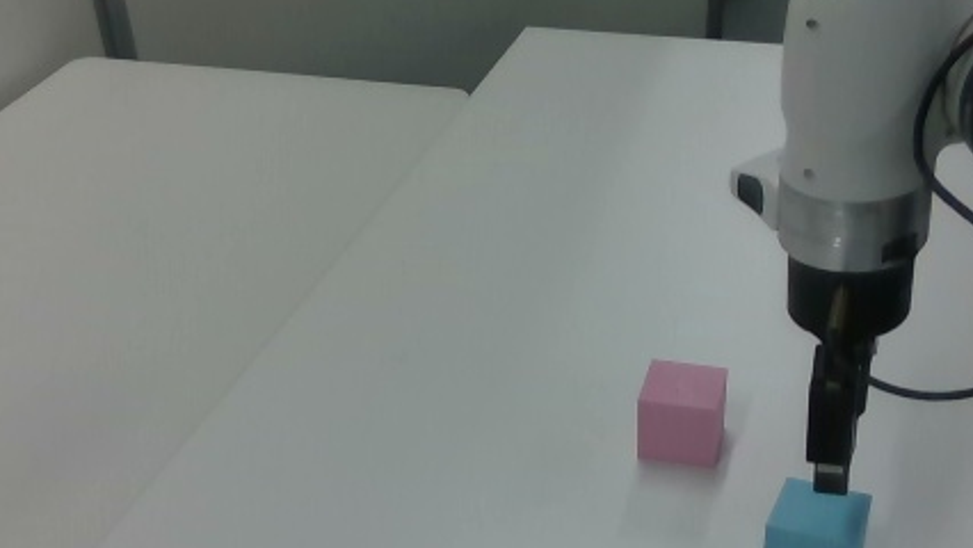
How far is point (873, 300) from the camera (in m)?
0.833
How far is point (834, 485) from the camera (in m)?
0.901
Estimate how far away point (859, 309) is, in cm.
83.7
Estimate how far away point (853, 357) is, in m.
0.859
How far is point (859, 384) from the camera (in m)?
0.879
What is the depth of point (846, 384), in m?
0.841
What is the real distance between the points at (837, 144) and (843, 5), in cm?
7.9
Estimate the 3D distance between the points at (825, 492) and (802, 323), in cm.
12.0
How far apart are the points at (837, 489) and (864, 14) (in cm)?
31.6
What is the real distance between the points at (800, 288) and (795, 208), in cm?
6.0
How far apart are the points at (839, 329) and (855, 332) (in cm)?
1.0
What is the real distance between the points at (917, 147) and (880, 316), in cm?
11.1
